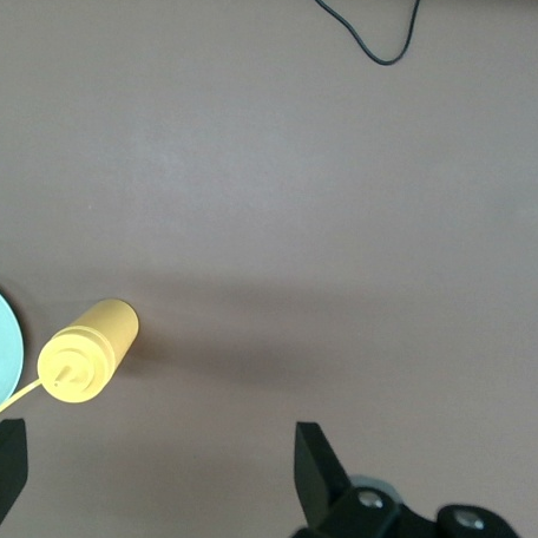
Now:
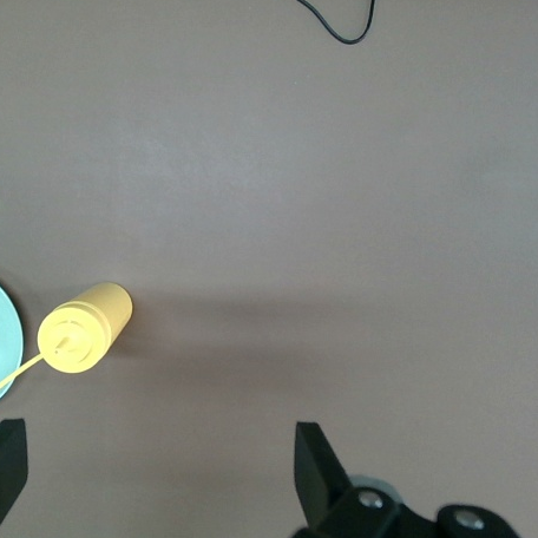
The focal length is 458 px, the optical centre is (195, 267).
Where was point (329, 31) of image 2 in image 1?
[365, 50]
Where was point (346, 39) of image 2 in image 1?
[381, 60]
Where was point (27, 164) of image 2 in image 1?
[38, 171]
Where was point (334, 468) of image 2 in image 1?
on the gripper
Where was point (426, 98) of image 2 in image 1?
[461, 126]
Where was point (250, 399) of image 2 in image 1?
[255, 428]
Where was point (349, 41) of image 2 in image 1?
[385, 62]
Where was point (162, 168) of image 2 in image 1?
[178, 183]
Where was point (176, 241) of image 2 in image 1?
[188, 261]
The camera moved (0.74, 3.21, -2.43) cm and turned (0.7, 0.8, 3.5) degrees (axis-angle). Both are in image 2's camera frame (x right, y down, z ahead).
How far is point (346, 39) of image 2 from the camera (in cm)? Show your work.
Same point in image 1: (381, 60)
Lens distortion: small
Corrected for the turn = (381, 60) rotated by (-0.7, -0.8, -3.5) degrees = (360, 57)
Parallax in y = 57 − 39 = 18 px
Pixels from centre = 57 − 267 = -210 px
Depth = (focal length × move down − pixels from centre × move ahead) / parallax = (458 × 3.21 − (-210) × (-2.43)) / 18 = (1470.18 − 510.3) / 18 = 959.88 / 18 = 53.3 cm
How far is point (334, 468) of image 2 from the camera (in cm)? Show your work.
Same point in image 1: it moves with the camera, so can't triangulate
Depth by eye ≈ 11.8 cm
